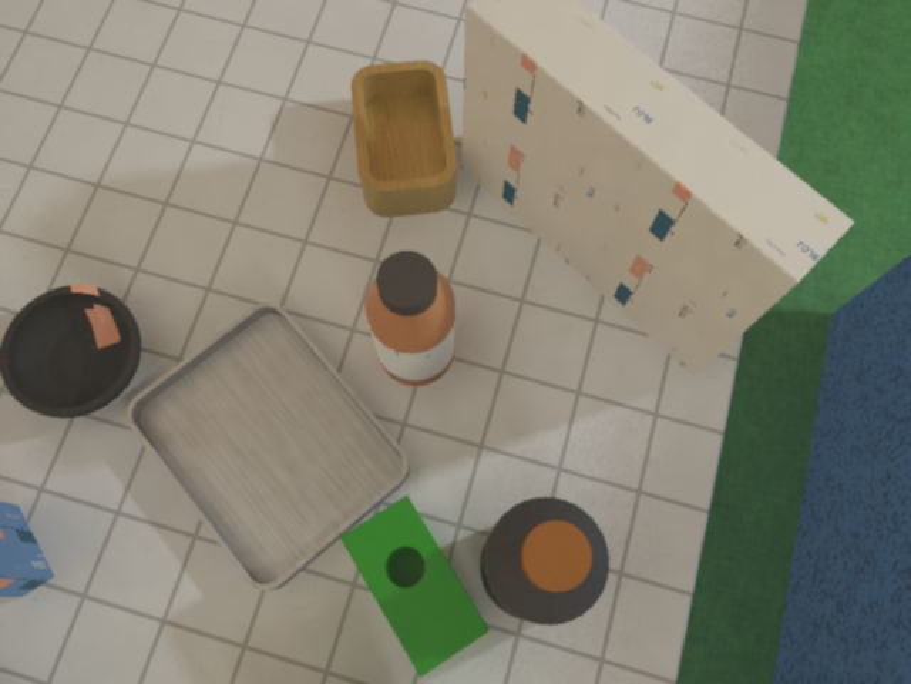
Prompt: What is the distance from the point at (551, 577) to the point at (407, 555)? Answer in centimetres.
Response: 11 centimetres

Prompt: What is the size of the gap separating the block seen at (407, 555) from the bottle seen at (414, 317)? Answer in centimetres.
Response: 7 centimetres

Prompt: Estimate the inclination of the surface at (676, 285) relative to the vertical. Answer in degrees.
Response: 0°

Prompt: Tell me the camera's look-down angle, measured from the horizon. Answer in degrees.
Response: 73°

